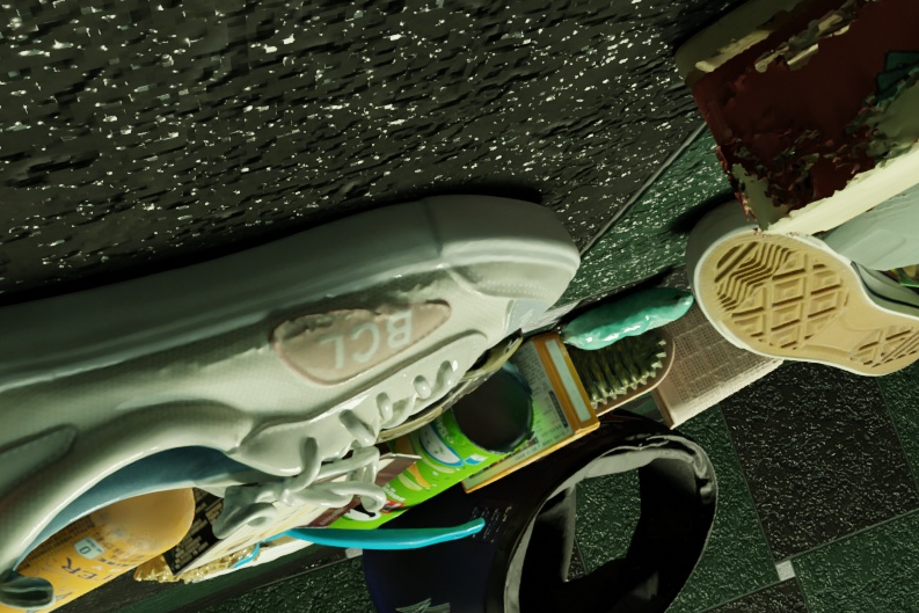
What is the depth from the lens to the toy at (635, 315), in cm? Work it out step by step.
Opposite edges: (563, 340), (691, 294)
Physical size across the line of sight ~ 9.4 cm
Apparent size = sqrt((691 - 563)**2 + (340 - 294)**2) = 136 px
Focal length ~ 1060 px
Distance from the camera = focal length * physical size / apparent size = 1060 * 9.4 / 136 = 73.3 cm
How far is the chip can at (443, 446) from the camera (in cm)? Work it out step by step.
Opposite edges: (330, 527), (528, 386)
Physical size across the line of sight ~ 18.0 cm
Apparent size = sqrt((528 - 330)**2 + (527 - 386)**2) = 243 px
Distance from the camera = focal length * physical size / apparent size = 1060 * 18.0 / 243 = 78.5 cm
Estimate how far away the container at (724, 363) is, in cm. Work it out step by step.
Opposite edges: (668, 424), (781, 359)
Physical size across the line of sight ~ 11.3 cm
Apparent size = sqrt((781 - 668)**2 + (424 - 359)**2) = 130 px
Distance from the camera = focal length * physical size / apparent size = 1060 * 11.3 / 130 = 92.1 cm
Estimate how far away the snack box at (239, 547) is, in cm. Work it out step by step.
Opposite edges: (135, 577), (416, 457)
Physical size across the line of sight ~ 19.4 cm
Apparent size = sqrt((416 - 135)**2 + (577 - 457)**2) = 306 px
Distance from the camera = focal length * physical size / apparent size = 1060 * 19.4 / 306 = 67.2 cm
